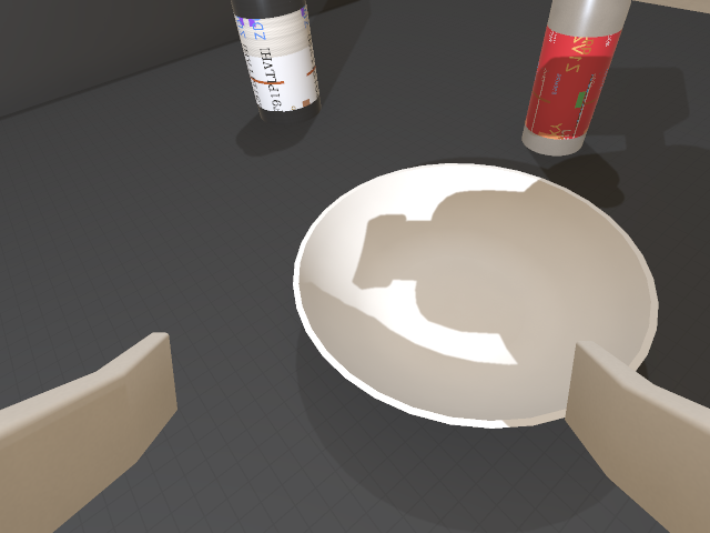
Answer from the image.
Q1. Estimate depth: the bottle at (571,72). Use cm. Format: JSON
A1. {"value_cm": 30.3}

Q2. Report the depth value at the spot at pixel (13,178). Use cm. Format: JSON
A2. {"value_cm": 39.7}

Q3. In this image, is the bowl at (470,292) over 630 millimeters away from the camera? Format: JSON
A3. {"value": false}

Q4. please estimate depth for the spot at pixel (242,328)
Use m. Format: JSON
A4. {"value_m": 0.255}

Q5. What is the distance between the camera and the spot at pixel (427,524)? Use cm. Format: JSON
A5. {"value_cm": 17.7}

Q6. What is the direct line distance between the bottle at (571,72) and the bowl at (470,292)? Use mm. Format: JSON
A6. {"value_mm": 183}

